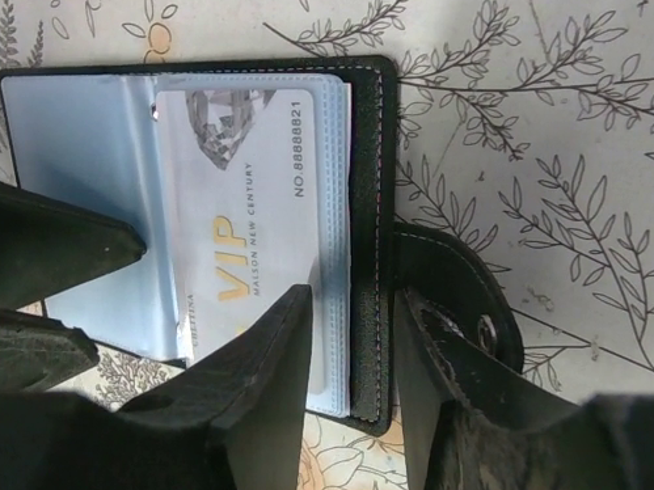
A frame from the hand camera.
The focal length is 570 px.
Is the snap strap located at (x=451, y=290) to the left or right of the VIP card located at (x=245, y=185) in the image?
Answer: right
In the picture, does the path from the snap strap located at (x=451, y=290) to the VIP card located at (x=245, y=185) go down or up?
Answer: up
